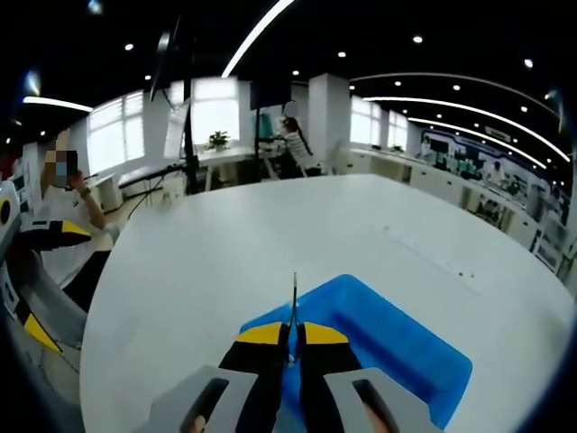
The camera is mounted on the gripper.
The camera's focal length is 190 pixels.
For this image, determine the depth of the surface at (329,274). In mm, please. 264
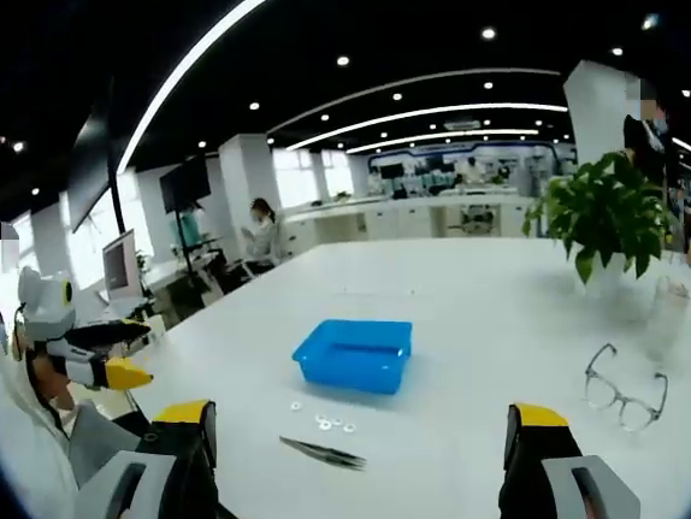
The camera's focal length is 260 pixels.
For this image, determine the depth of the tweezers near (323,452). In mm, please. 242
